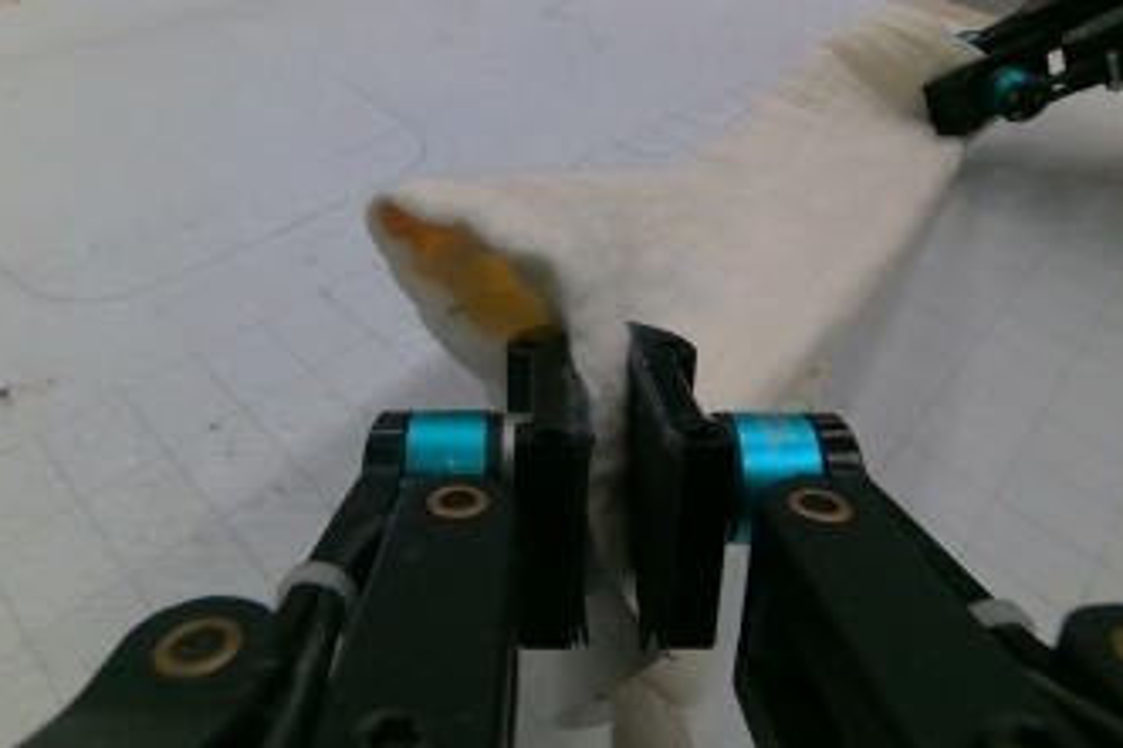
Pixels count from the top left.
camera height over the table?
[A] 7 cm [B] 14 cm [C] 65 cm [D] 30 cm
B
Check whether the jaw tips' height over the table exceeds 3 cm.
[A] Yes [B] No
A
